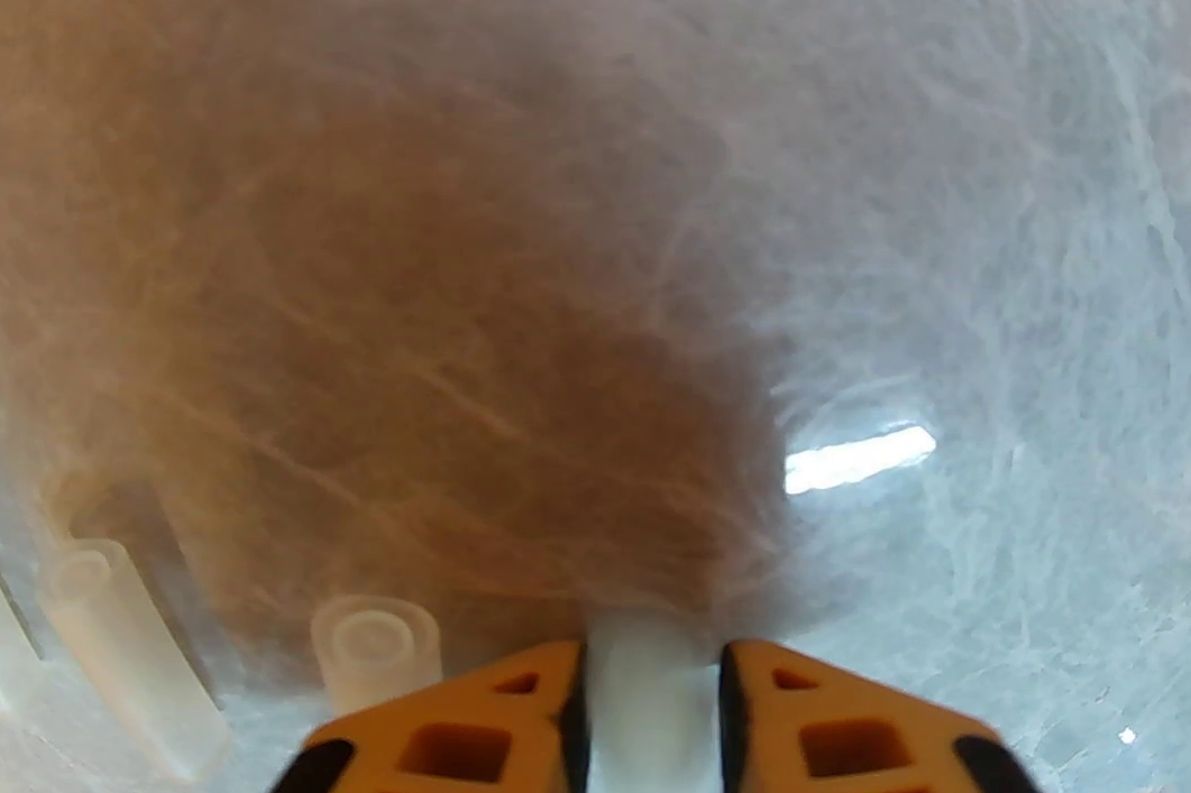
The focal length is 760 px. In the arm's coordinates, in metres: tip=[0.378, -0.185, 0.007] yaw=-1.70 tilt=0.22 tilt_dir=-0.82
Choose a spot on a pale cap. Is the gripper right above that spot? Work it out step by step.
Pale cap: pixel (650, 718)
Going straight down, the gripper lands at: (597, 634)
Gap right in the image ~ 0.007 m
Gap up in the image ~ -0.018 m
Image right, in the arm's axes = (cos(yaw), sin(yaw)) = (cos(-1.70), sin(-1.70)) = (-0.129, -0.992)
Image up, in the arm's axes = (-sin(yaw), cos(yaw)) = (0.992, -0.129)
Move = gap right * image right + gap up * image up = 0.007 * (-0.129, -0.992) + (-0.018) * (0.992, -0.129) = (-0.019, -0.005) m
Target = tip + move = (0.378, -0.185) + (-0.019, -0.005) = (0.359, -0.190) m
Length of the move = sqrt((-0.019)**2 + (-0.005)**2) = 0.01965 m
Lined up (within 0.02 m)? 0.01965 < 0.02, so yes
